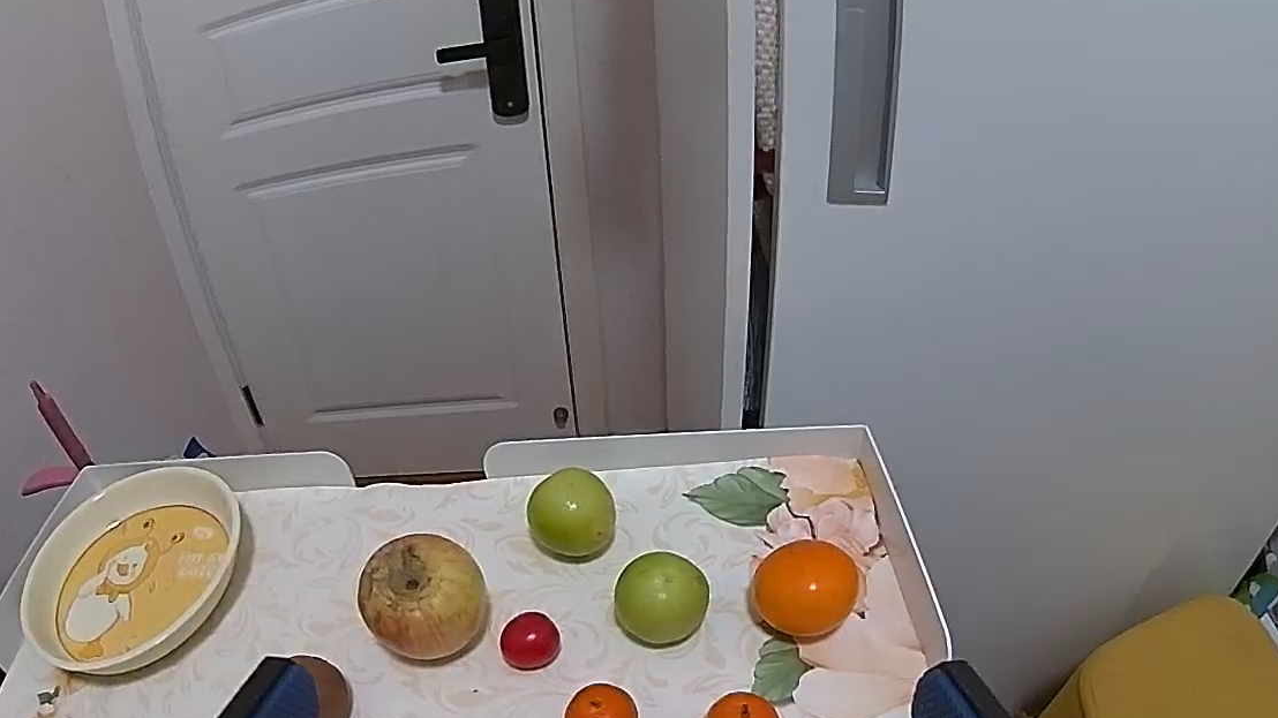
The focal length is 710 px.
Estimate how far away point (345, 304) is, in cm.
134.2
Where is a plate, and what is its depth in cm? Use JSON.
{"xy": [136, 572], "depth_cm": 44.2}
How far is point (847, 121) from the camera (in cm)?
40.4
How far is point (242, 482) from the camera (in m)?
0.50
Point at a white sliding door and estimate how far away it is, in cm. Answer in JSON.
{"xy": [1070, 85], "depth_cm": 36.7}
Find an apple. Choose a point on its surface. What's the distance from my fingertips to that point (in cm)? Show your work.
Where the fingertips would meet: pixel (615, 660), depth ≈ 12.9 cm
Apple: pixel (421, 598), depth ≈ 35.9 cm
Ahead = object depth − fingertip depth = 35.9 − 12.9 = 23.0 cm
Right of the fingertips ≈ -10.0 cm
Down from the fingertips ≈ 3.4 cm
Distance = √(ahead² + right² + down²) = √(23.0² + (-10.0)² + 3.4²) = 25.3 cm
